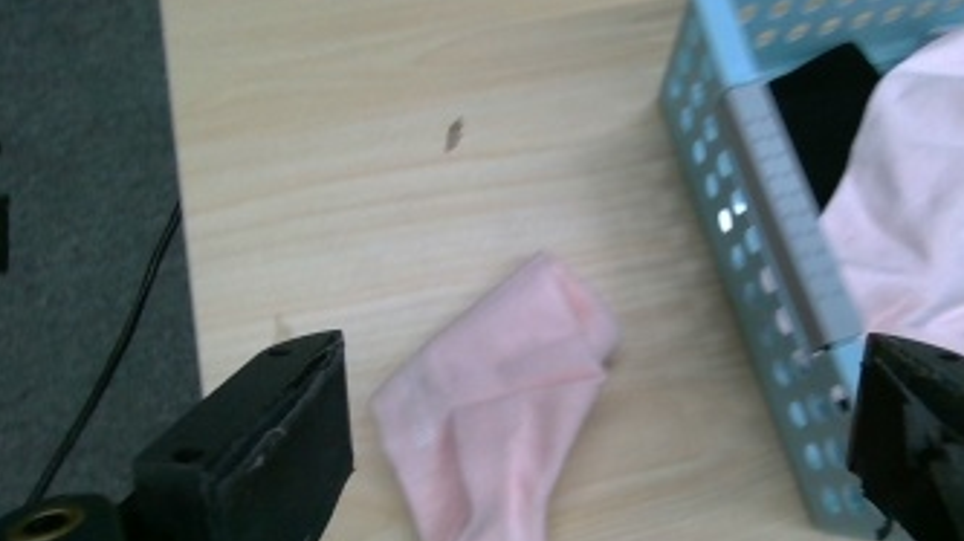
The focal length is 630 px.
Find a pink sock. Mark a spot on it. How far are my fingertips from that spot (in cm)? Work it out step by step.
Where the fingertips would meet: pixel (597, 374), depth ≈ 11.4 cm
Pink sock: pixel (496, 449), depth ≈ 23.1 cm
Forward = object depth - fingertip depth = 23.1 - 11.4 = 11.7 cm
Right of the fingertips ≈ -2.7 cm
Down from the fingertips ≈ 3.5 cm
Total distance = √(forward² + right² + down²) = √(11.7² + (-2.7)² + 3.5²) = 12.5 cm
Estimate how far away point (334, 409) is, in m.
0.089
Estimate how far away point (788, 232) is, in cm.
17.0
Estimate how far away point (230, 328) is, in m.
0.237
